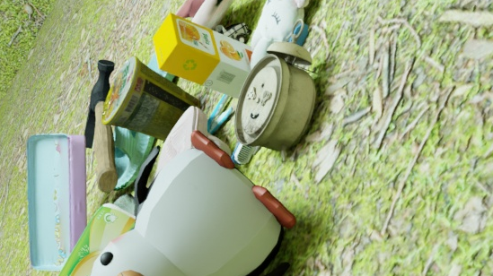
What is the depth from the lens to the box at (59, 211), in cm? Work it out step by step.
Edges: (56, 134), (56, 271)
Physical span across the view: about 20.9 cm
Span in pixels = 271 - 134 = 137 px
Focal length: about 820 px
Depth = focal length * physical span / span in pixels = 820 * 20.9 / 137 = 125.1 cm
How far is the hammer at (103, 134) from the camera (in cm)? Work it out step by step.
Edges: (98, 60), (103, 192)
Physical span across the view: about 19.1 cm
Span in pixels = sqrt((103 - 98)^2 + (192 - 60)^2) = 132 px
Depth = focal length * physical span / span in pixels = 820 * 19.1 / 132 = 118.7 cm
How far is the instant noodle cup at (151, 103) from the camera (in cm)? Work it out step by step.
Edges: (129, 58), (200, 106)
Physical span across the view: about 11.4 cm
Span in pixels = sqrt((200 - 129)^2 + (106 - 58)^2) = 86 px
Depth = focal length * physical span / span in pixels = 820 * 11.4 / 86 = 108.7 cm
